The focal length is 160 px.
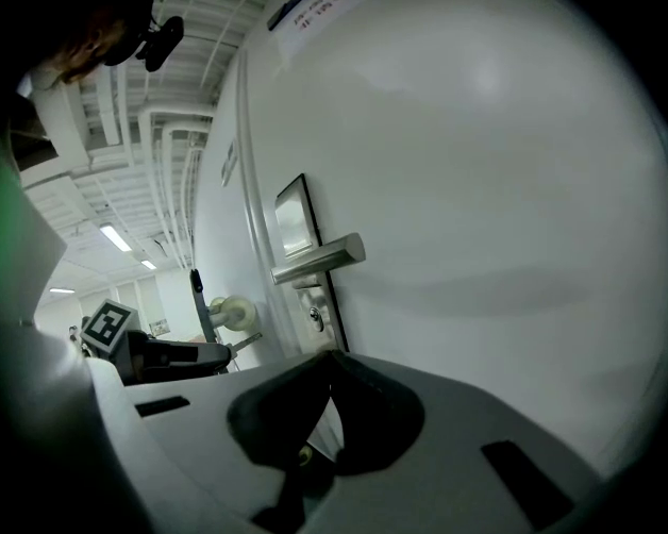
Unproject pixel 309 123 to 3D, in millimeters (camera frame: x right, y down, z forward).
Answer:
(-34, -198, 179)

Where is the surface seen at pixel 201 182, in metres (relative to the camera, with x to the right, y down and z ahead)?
(-1.118, -0.725, 1.045)

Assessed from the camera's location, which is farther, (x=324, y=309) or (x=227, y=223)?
(x=227, y=223)

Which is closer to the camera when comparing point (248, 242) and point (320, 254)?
point (320, 254)

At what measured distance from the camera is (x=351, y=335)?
0.204 metres

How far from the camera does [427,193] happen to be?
0.117 m

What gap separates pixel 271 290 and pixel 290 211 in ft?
0.672

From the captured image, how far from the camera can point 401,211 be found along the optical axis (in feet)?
0.442

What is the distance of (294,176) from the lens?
216mm

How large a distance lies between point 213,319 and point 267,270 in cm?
25.2

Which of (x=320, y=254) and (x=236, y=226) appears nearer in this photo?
(x=320, y=254)

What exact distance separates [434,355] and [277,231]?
28.3 cm

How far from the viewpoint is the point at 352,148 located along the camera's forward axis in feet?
0.493

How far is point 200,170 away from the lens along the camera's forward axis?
3.479 ft

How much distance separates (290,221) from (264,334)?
46.2 cm

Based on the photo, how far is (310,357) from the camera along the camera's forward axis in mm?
94

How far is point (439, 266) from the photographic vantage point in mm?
122

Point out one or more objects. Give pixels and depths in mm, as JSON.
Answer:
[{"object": "keyhole", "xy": [314, 313], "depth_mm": 226}]
